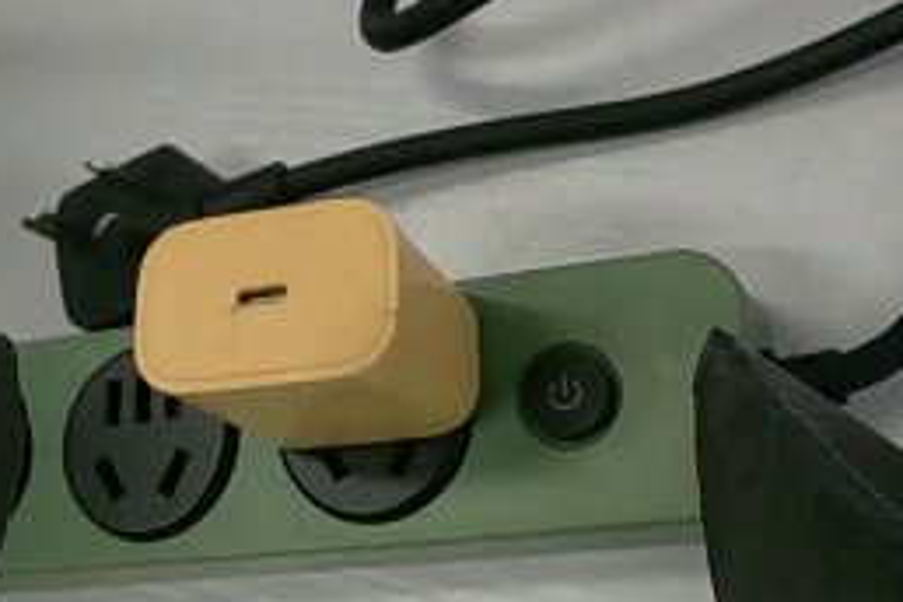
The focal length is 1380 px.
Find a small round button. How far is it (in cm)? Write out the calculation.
Location: (568, 390)
Endpoints: (568, 344), (568, 446)
Size in pixels = 446 - 344 = 102 px
Physical size ≈ 1.7 cm
Distance from the camera = focal length * physical size / size in pixels = 1380 * 1.7 / 102 = 23.0 cm
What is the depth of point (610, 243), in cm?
26.6
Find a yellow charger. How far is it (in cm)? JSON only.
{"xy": [306, 320], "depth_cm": 20.1}
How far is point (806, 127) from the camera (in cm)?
25.9
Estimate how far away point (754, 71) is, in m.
0.259
